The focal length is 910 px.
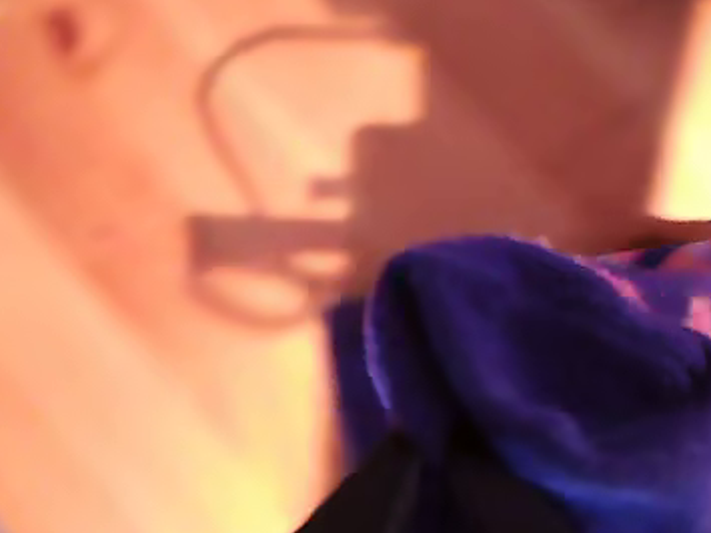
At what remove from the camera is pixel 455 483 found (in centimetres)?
10.7

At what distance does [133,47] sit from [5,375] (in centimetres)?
12.5

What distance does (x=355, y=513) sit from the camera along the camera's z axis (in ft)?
0.327

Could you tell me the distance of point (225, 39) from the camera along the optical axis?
308 millimetres

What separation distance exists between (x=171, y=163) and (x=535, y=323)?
21.5 centimetres

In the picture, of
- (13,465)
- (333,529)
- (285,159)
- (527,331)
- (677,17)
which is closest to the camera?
(333,529)

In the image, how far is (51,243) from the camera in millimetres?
328

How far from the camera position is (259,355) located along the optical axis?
1.021ft

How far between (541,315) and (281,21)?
8.10 inches

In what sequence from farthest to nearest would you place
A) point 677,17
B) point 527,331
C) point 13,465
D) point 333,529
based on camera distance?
point 13,465 → point 677,17 → point 527,331 → point 333,529

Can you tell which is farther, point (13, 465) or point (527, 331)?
point (13, 465)

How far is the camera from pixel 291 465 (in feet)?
1.016

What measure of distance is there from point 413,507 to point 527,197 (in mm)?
192

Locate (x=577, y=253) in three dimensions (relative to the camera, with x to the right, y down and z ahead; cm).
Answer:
(7.0, -0.4, 28.4)

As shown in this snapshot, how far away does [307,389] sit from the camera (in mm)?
308

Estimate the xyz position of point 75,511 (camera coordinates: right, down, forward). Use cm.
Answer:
(-9.8, 8.6, 33.1)

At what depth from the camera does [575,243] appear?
0.931 feet

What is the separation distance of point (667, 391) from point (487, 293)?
27 millimetres

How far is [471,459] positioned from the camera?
0.113 metres

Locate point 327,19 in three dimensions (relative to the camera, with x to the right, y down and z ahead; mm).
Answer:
(-9, -81, 299)

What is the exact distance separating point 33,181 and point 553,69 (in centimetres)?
18.3

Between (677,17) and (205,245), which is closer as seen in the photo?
(677,17)

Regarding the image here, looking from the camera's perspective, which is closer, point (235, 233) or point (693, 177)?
point (693, 177)
